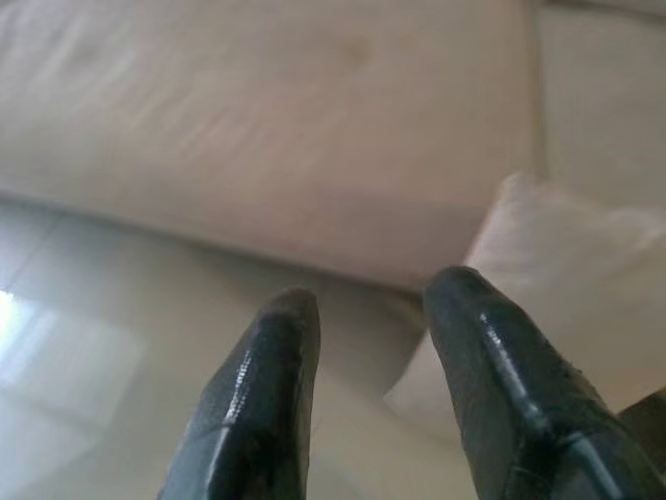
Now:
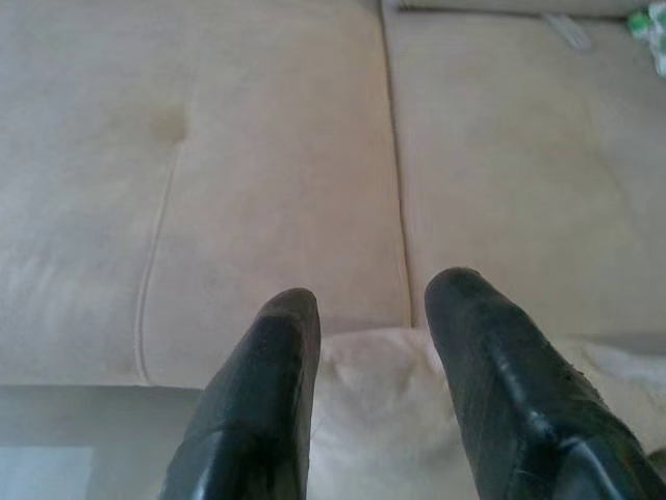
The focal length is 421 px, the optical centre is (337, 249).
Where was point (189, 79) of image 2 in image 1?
[374, 8]
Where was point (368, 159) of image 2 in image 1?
[518, 104]
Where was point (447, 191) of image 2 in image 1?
[583, 144]
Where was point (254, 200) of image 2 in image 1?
[426, 108]
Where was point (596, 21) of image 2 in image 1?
out of view
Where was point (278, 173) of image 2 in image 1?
[445, 93]
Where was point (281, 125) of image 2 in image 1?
[449, 59]
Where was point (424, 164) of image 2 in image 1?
[564, 120]
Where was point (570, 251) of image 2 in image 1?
out of view
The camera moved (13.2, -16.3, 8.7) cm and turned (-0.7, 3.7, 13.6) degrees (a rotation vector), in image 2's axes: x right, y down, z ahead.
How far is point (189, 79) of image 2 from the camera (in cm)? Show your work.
Match in image 1: (374, 8)
Lens distortion: small
Without the rotation = (374, 8) rotated by (0.7, -3.7, -13.6) degrees = (288, 2)
Parallax in x = 288 - 189 = 99 px
Pixels from centre = 288 - 337 = -49 px
Depth = (focal length × move right - pixels from centre × move ahead) / parallax = (421 × 13.2 - (-49) × 8.7) / 99 = (5557.2 - (-426.3)) / 99 = 5983.5 / 99 = 60.4 cm
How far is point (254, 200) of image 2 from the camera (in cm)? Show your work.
Match in image 1: (426, 108)
Lens distortion: small
Without the rotation = (426, 108) rotated by (0.7, -3.7, -13.6) degrees = (363, 90)
Parallax in y = 90 - 200 = -110 px
Pixels from centre = 90 - 249 = -159 px
Depth = (focal length × move down - pixels from centre × move ahead) / parallax = (421 × (-16.3) - (-159) × 8.7) / (-110) = (-6862.3 - (-1383.3)) / (-110) = -5479 / (-110) = 49.8 cm
